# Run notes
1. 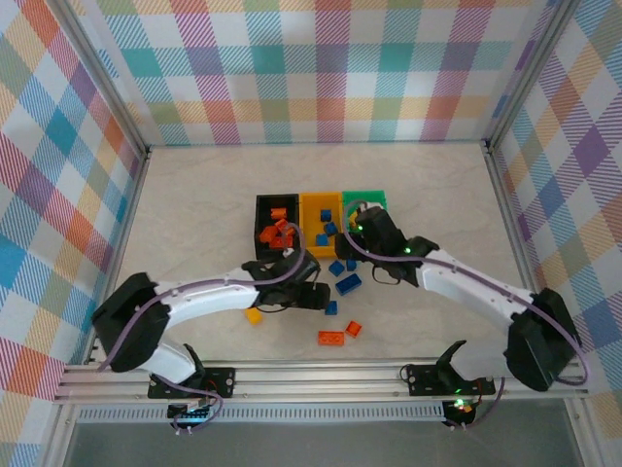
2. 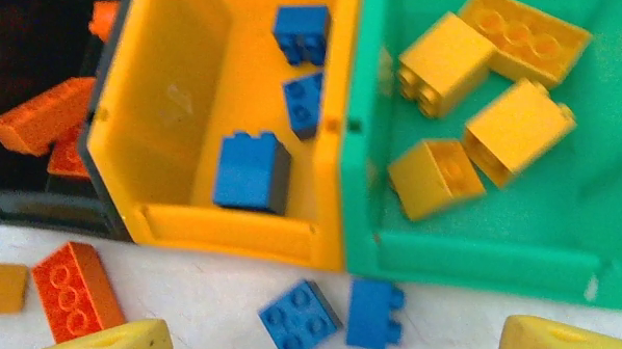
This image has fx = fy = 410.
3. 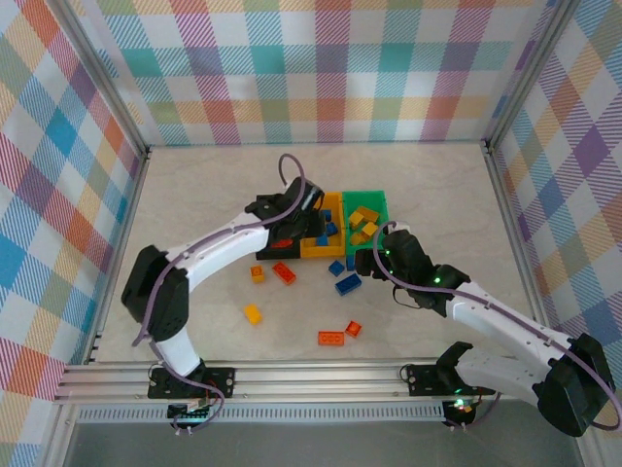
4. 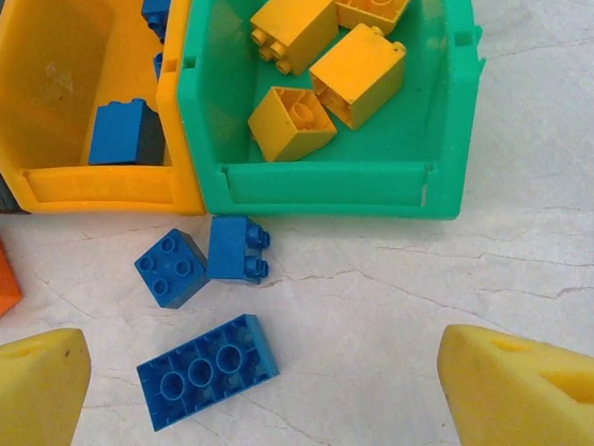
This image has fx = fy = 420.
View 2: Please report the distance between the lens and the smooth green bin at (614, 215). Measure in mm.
167mm.

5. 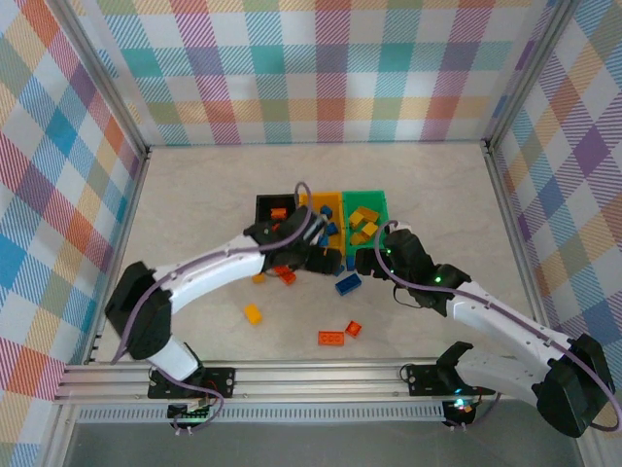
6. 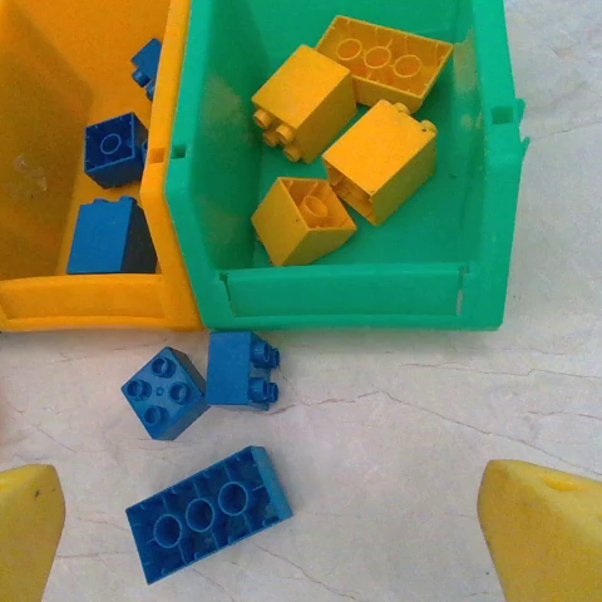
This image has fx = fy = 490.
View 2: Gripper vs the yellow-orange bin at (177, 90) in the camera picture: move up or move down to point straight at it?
Up.

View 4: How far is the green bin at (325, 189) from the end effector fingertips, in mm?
113mm.

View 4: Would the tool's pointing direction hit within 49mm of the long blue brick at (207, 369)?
No.

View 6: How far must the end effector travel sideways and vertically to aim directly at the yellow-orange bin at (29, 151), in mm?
129mm left; 29mm up.

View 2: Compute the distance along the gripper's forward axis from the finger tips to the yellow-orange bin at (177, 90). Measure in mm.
166mm.

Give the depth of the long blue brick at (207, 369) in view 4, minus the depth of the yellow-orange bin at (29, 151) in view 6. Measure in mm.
-57mm.

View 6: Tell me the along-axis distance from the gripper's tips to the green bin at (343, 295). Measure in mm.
107mm.

